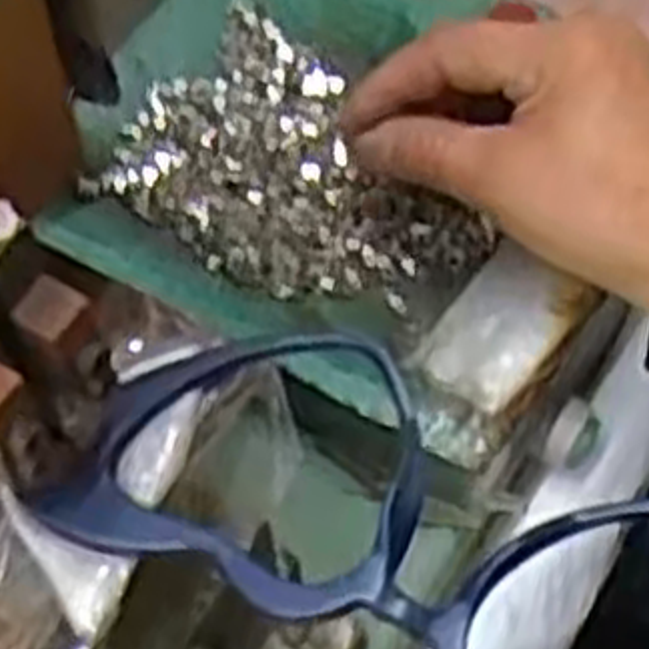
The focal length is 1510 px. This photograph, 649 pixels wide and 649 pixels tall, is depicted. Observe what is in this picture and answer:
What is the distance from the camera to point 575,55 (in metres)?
0.408

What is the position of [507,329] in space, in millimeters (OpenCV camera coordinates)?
(53, 1, 438)

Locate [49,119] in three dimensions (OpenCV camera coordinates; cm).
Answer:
(-4.9, -3.7, 27.0)

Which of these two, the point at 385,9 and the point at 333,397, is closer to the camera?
the point at 333,397

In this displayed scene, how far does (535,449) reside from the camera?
18.94 inches

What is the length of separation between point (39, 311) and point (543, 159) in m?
0.187

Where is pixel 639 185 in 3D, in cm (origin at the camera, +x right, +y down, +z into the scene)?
(8.5, -3.7, 39.9)

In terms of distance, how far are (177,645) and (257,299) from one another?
137mm

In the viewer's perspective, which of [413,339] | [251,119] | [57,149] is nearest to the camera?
[57,149]

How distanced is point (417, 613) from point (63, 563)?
0.216 feet

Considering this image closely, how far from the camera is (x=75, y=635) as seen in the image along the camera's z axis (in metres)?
0.278

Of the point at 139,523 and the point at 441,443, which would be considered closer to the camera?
the point at 139,523

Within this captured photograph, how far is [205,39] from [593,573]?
223 millimetres

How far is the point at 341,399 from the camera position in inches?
16.97

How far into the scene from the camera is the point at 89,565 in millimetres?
283

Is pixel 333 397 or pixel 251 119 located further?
pixel 251 119

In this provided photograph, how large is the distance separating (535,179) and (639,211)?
0.030m

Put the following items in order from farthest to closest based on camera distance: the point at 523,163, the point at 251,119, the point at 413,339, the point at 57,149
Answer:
the point at 251,119 → the point at 413,339 → the point at 523,163 → the point at 57,149

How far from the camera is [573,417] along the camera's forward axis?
475mm

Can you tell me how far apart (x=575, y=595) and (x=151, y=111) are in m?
0.211

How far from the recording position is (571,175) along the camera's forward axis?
401 millimetres

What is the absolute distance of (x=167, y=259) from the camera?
0.467 metres

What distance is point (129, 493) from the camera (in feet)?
0.950
